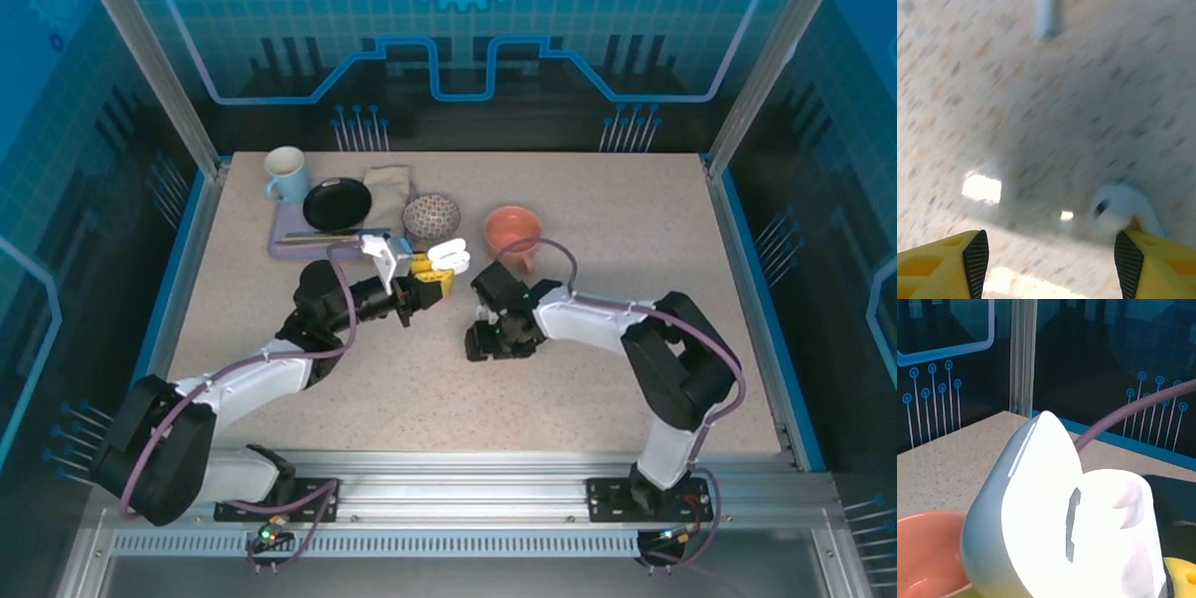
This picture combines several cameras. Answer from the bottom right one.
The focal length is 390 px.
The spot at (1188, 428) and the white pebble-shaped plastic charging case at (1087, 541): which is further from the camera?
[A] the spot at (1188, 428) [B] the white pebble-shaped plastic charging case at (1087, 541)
[A] the spot at (1188, 428)
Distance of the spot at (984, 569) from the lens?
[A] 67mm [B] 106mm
[A] 67mm
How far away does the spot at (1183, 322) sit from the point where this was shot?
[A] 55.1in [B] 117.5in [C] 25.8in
[C] 25.8in
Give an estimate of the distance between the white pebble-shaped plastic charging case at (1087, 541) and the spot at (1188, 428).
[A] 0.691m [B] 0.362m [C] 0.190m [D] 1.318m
[A] 0.691m
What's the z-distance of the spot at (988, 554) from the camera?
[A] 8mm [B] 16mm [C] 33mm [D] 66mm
[D] 66mm
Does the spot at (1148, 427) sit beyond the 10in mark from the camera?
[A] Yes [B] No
[A] Yes
